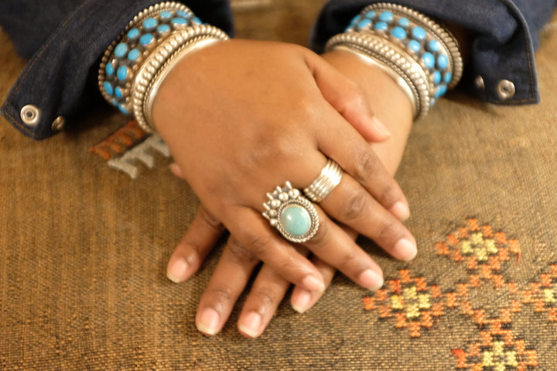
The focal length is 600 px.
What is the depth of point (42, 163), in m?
0.44
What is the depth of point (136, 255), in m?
0.40
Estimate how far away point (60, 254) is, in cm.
40.1
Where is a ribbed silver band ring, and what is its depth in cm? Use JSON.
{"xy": [324, 182], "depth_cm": 37.8}
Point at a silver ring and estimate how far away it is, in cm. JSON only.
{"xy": [292, 214], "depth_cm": 36.8}
